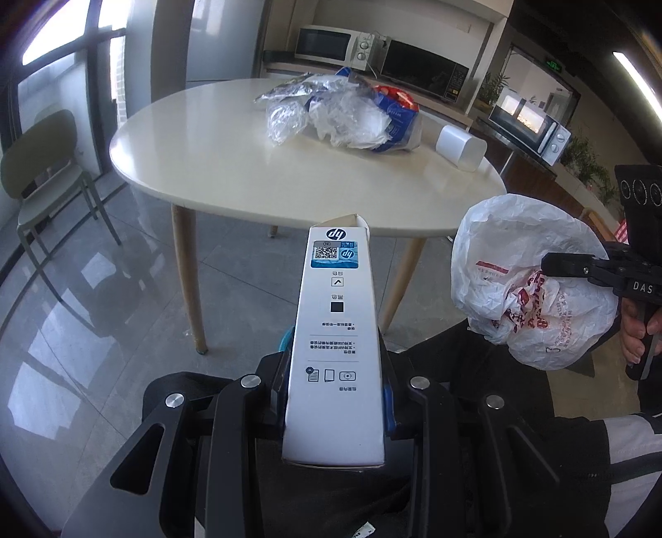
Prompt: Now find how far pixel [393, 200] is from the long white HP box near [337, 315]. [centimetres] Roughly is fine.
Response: Approx. 15 cm

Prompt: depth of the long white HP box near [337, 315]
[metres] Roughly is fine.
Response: Approx. 0.10 m

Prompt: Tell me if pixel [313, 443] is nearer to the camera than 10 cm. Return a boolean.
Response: True

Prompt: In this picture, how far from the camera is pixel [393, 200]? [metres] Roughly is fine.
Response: Approx. 0.21 m

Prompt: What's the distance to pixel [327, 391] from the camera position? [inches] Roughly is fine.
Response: Approx. 3 in

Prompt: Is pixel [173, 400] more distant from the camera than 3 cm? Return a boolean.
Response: True

